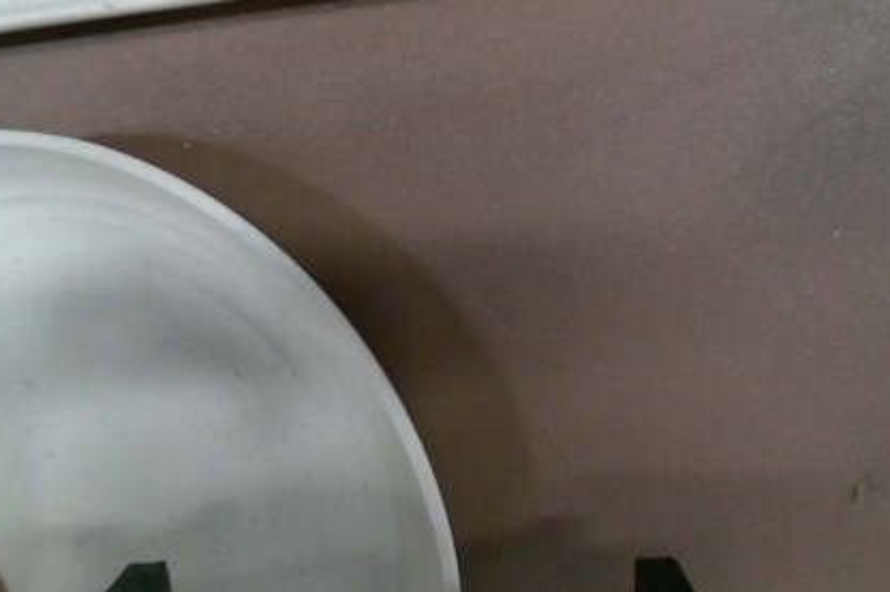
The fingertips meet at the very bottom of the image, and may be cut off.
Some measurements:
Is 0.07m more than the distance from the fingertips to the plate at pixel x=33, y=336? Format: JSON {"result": false}
